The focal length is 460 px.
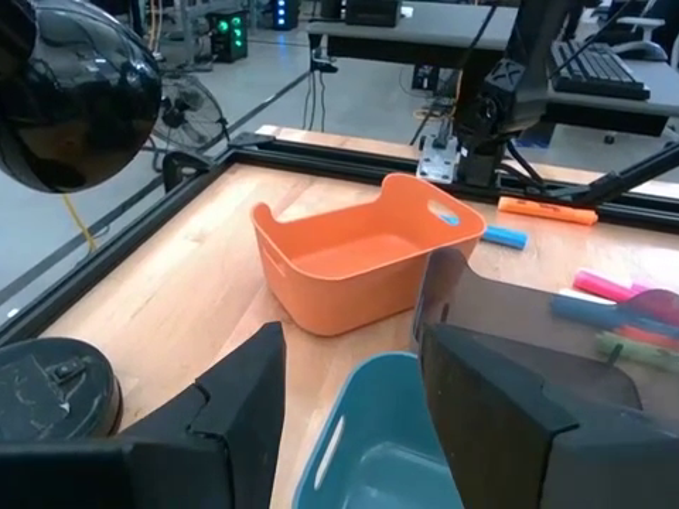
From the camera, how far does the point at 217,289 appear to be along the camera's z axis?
17.98 inches

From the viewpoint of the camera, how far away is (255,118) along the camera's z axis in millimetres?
3305

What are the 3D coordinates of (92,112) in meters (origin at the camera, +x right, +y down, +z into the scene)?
(-0.154, -0.089, 0.274)

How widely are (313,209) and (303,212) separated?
0.047 ft

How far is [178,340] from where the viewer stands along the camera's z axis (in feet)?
1.30

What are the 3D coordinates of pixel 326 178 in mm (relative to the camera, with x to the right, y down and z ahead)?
(-21, -112, 683)

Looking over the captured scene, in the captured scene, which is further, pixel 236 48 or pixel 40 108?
pixel 236 48

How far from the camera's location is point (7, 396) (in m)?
0.30

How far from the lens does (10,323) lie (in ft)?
1.22

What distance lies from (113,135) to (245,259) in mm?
232

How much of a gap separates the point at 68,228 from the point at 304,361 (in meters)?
2.14

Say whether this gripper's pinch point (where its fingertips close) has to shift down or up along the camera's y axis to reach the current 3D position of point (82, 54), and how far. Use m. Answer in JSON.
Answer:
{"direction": "up", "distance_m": 0.139}

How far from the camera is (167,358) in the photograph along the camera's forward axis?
0.38 metres

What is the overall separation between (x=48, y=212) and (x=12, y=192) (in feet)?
1.16

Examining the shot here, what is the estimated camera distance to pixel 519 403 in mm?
68

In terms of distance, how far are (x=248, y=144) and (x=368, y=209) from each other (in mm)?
301

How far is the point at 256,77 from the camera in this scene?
428.0 centimetres

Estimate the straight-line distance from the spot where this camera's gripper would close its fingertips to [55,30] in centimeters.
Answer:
25.7

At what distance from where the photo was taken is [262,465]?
7.8 cm

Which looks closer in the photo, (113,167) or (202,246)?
(113,167)

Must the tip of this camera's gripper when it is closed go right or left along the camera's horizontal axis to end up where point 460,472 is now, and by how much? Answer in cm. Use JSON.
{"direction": "right", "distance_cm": 2.0}

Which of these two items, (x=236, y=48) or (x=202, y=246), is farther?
(x=236, y=48)

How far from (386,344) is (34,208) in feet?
8.05

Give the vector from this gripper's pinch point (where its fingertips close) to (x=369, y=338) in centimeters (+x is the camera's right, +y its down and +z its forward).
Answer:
(2.5, 5.6, 30.5)

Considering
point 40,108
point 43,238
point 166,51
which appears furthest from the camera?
point 166,51

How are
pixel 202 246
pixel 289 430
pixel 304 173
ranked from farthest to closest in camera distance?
pixel 304 173
pixel 202 246
pixel 289 430

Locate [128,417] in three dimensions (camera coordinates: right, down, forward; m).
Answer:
(-0.158, 0.122, 0.329)
